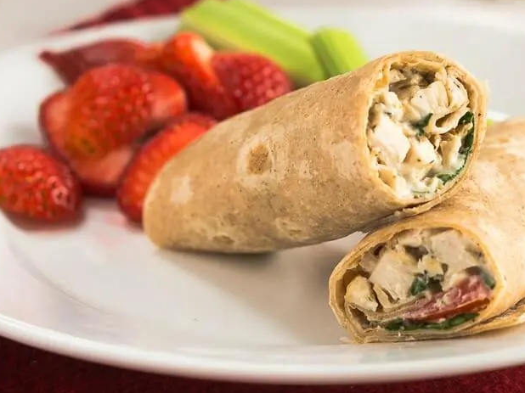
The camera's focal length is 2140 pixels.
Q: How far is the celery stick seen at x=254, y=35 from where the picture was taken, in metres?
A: about 0.626 metres
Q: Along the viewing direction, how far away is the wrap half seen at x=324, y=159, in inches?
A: about 19.7 inches
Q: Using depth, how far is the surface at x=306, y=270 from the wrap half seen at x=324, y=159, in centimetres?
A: about 4.2 centimetres
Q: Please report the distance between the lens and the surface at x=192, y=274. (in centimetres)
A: about 52.8 centimetres
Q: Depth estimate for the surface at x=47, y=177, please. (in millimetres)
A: about 546 millimetres
